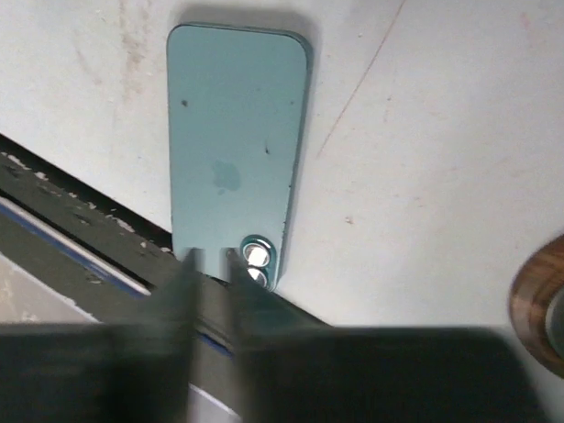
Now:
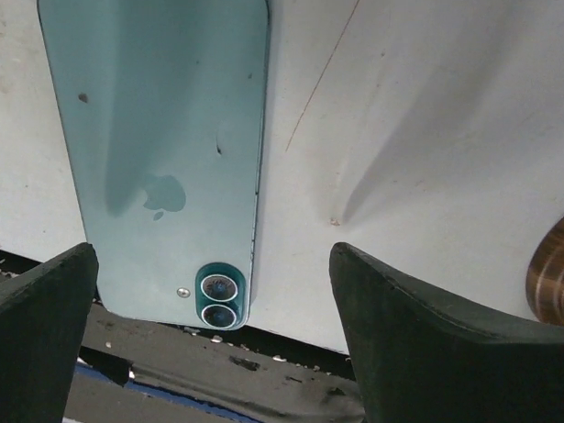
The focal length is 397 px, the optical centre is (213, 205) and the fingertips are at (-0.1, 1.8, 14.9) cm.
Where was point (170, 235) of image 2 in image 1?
[227, 207]
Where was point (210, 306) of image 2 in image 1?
[248, 268]
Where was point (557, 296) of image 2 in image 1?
[527, 317]
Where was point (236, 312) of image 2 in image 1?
[266, 277]
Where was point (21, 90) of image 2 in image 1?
[148, 93]
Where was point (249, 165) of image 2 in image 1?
[287, 165]
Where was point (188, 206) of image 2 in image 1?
[242, 188]
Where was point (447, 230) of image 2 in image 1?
[438, 243]
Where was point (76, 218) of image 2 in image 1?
[167, 185]
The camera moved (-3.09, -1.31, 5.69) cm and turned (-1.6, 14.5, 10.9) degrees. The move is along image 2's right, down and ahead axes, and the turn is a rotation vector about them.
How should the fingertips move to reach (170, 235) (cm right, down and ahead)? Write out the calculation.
Same point in image 1: (227, 207)
Lens distortion: small
Without the rotation = (227, 207) rotated by (1.6, -14.5, -10.9) degrees = (125, 203)
Disparity in x = 125 − 170 = -45 px
Pixels from centre = 125 − 213 = -88 px
Depth = (focal length × move right − pixels from centre × move ahead) ÷ disparity = (397 × (-3.09) − (-88) × 5.69) ÷ (-45) = (-1226.73 − (-500.72)) ÷ (-45) = -726.01 ÷ (-45) = 16.1 cm
Right of the camera = (x − centre x) × depth ÷ focal length = (170 − 213) × 16.1 ÷ 397 = -1.7 cm
Down from the camera = (y − centre y) × depth ÷ focal length = (235 − 205) × 16.1 ÷ 397 = 1.2 cm
Offset = (right, down, depth) − fingertips = (-1.7, 1.2, 16.1) − (-0.1, 1.8, 14.9) = (-1.6, -0.6, 1.2) cm
Between the fingers? maybe
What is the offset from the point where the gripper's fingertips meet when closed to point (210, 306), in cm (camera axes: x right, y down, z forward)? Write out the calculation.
Same point in image 1: (248, 268)
Lens distortion: small
Without the rotation = (248, 268) rotated by (1.6, -14.5, -10.9) degrees = (158, 259)
Disparity in x = 158 − 210 = -52 px
Pixels from centre = 158 − 213 = -55 px
Depth = (focal length × move right − pixels from centre × move ahead) ÷ disparity = (397 × (-3.09) − (-55) × 5.69) ÷ (-52) = (-1226.73 − (-312.95)) ÷ (-52) = -913.78 ÷ (-52) = 17.6 cm
Right of the camera = (x − centre x) × depth ÷ focal length = (210 − 213) × 17.6 ÷ 397 = -0.1 cm
Down from the camera = (y − centre y) × depth ÷ focal length = (306 − 205) × 17.6 ÷ 397 = 4.5 cm
Offset = (right, down, depth) − fingertips = (-0.1, 4.5, 17.6) − (-0.1, 1.8, 14.9) = (0.0, 2.7, 2.7) cm
Between the fingers? no
